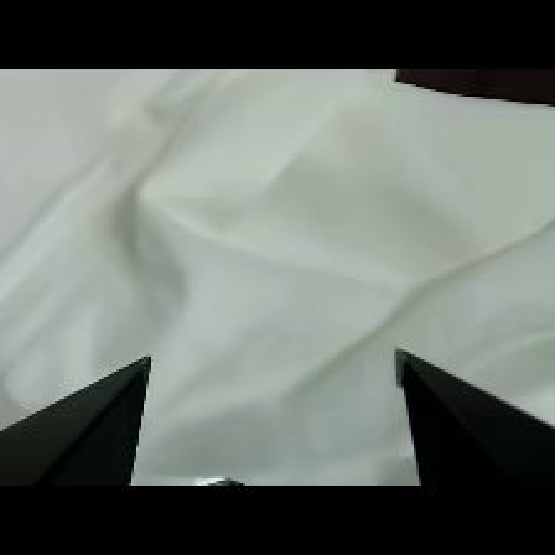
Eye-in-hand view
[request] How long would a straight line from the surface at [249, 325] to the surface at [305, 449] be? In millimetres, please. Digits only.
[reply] 93
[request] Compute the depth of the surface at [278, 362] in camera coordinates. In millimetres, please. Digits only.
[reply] 342
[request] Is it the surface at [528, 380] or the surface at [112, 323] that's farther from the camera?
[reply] surface at [528, 380]
